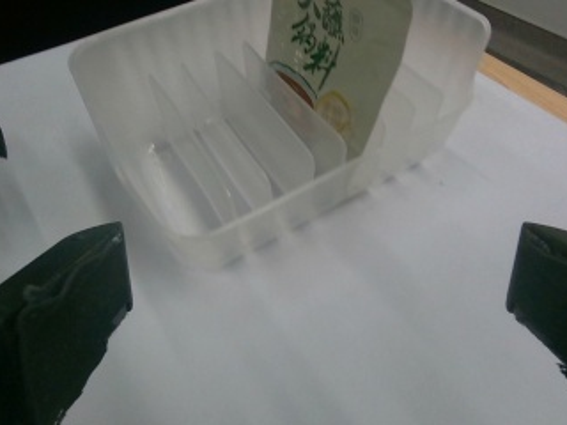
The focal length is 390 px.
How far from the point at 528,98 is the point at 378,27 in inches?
10.00

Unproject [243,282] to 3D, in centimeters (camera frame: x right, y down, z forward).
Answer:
(-2.5, 4.3, 23.7)

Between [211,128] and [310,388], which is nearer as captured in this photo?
[310,388]

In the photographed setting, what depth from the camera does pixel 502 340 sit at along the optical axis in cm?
21.3

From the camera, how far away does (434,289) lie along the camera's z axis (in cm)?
23.2

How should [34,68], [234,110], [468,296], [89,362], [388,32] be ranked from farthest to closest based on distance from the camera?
[34,68], [234,110], [468,296], [388,32], [89,362]

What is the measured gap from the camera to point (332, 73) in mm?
225

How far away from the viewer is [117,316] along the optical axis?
0.080 metres

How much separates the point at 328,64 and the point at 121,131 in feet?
0.493

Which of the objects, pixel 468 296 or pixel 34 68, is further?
pixel 34 68

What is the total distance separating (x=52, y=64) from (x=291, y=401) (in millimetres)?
382

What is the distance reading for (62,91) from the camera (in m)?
0.353

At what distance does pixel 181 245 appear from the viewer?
20.5cm

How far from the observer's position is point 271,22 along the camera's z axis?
0.257 metres

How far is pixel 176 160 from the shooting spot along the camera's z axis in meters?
0.295

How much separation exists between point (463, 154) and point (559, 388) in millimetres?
167

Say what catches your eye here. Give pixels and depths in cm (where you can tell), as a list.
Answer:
- divider [291,119]
- pouch [335,61]: 22.2 cm

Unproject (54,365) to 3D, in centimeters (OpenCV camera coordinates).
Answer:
(-3.6, 2.4, 6.0)
